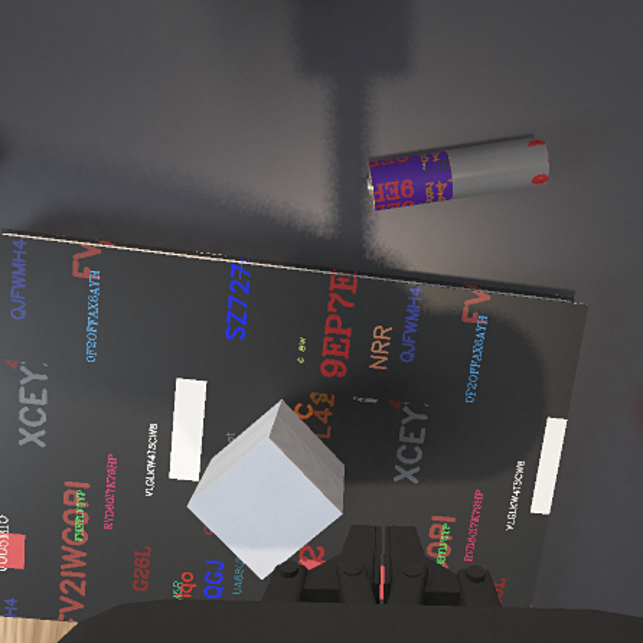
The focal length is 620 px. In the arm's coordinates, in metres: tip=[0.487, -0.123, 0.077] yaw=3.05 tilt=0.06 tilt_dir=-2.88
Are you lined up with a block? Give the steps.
Block: at (270, 490)
Going straight down, the gripper lands at: (375, 449)
Offset right in the image ~ -0.036 m
Offset up in the image ~ 0.002 m
Image right, in the arm's axes = (cos(yaw), sin(yaw)) = (cos(3.05), sin(3.05)) = (-0.996, 0.091)
Image up, in the arm's axes = (-sin(yaw), cos(yaw)) = (-0.091, -0.996)
Move = offset right * image right + offset up * image up = -0.036 * (-0.996, 0.091) + 0.002 * (-0.091, -0.996) = (0.036, -0.005) m
New position = tip + move = (0.487, -0.123) + (0.036, -0.005) = (0.523, -0.128) m
Distance to move = sqrt(0.036**2 + (-0.005)**2) = 0.036 m
Lined up (within 0.02 m)? 0.036 >= 0.02, so no
